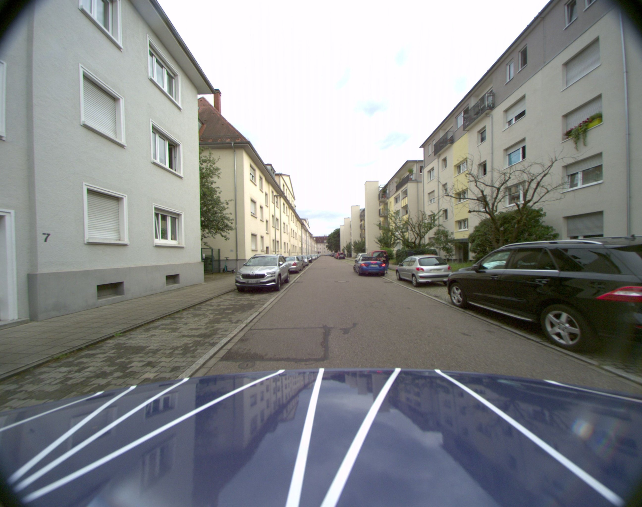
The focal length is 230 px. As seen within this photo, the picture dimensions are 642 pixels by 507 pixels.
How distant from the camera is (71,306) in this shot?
5.54 meters

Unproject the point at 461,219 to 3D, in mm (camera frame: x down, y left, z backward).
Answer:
(-3404, -13166, -21338)

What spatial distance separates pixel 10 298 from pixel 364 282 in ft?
41.4

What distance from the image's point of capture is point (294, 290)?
34.1 feet

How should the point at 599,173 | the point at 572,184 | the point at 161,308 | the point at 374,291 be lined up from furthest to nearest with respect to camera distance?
the point at 572,184 → the point at 599,173 → the point at 374,291 → the point at 161,308

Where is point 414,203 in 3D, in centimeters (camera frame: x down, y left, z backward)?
(-790, -1392, -3422)

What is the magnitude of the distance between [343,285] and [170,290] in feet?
25.9

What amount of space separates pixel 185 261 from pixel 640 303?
499 inches

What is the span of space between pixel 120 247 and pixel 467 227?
24.2 m

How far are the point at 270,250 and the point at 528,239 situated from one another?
2264 cm

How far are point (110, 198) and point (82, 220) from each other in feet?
3.57

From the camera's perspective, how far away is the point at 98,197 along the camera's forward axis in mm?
6404

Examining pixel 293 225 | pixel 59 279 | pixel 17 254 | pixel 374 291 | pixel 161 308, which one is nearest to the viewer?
pixel 17 254

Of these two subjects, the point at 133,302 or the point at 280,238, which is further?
the point at 280,238

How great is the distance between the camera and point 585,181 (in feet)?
38.3

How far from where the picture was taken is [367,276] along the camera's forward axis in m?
14.9

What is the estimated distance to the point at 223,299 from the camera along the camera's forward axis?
28.4 feet

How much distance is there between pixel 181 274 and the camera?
982 centimetres

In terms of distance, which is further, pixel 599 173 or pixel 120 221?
pixel 599 173

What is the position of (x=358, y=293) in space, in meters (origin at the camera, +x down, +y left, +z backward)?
(1.59, -1.54, -9.59)

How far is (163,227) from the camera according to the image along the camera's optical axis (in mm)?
9532

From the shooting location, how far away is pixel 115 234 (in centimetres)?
700

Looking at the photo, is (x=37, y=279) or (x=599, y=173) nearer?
(x=37, y=279)
